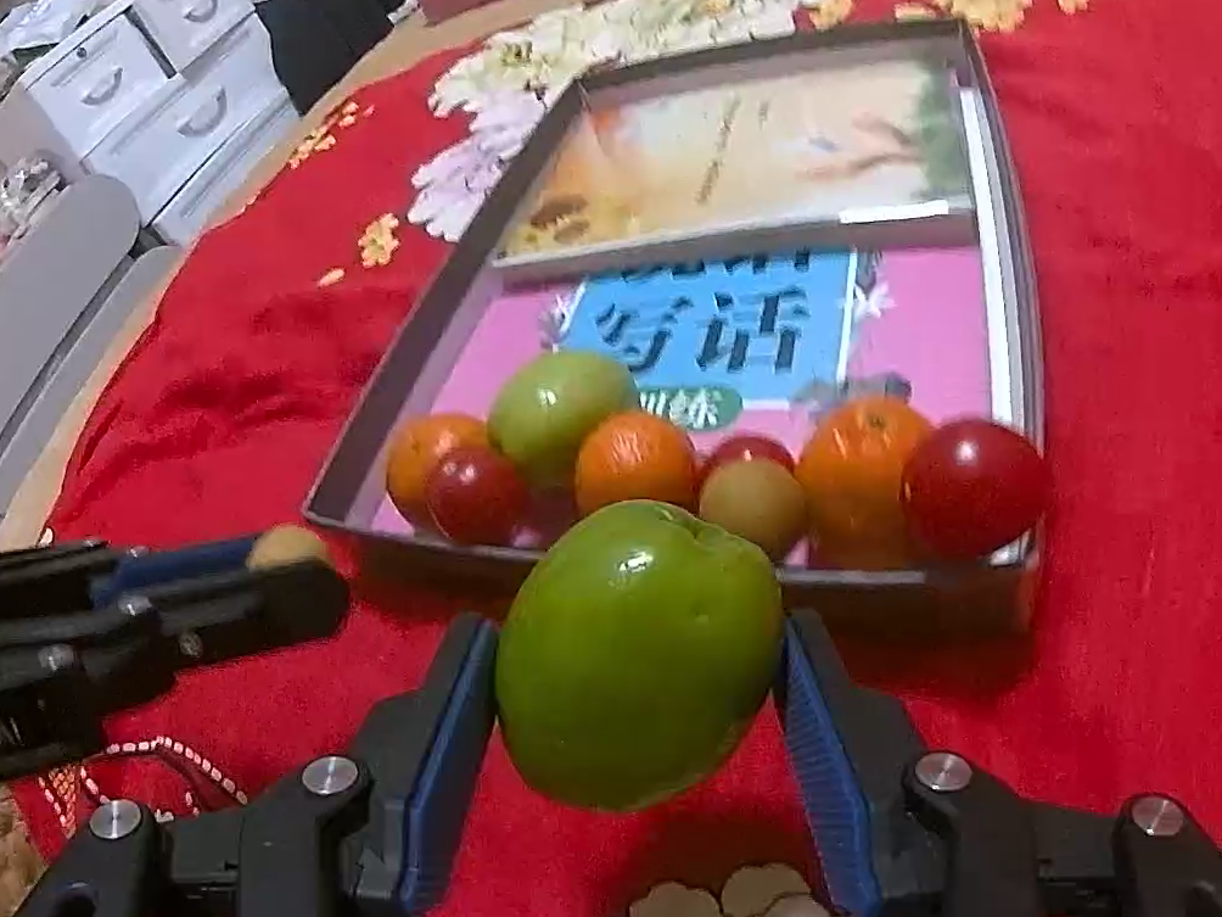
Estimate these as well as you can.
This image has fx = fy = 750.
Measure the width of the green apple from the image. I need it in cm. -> 4.0 cm
